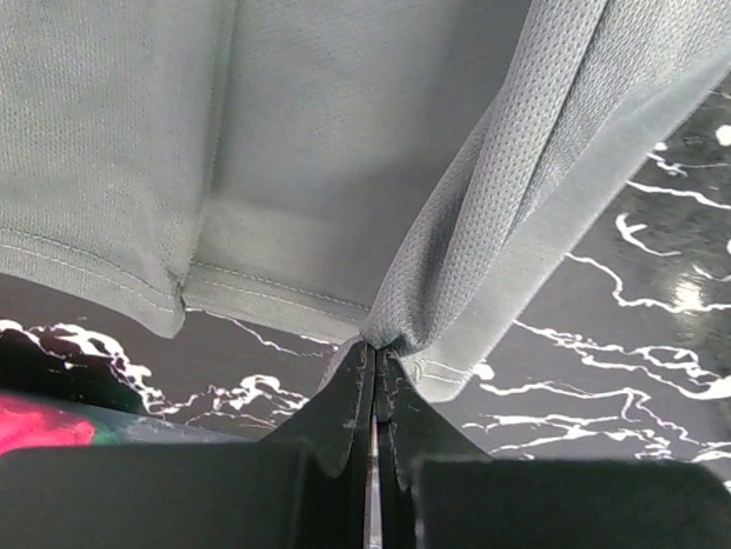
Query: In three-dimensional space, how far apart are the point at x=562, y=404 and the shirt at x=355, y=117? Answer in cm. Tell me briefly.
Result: Around 15.9 centimetres, point to point.
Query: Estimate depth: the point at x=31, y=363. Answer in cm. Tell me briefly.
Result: Its depth is about 23.9 centimetres.
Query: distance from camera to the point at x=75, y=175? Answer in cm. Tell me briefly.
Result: 17.7 centimetres from the camera.
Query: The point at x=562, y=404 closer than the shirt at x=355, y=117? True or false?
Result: False.
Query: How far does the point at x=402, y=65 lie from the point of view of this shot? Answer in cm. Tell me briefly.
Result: 14.7 centimetres from the camera.
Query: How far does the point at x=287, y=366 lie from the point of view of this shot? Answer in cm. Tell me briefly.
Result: That's 23.0 centimetres.
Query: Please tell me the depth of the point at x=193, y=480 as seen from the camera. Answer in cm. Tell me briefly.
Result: 3.2 centimetres.
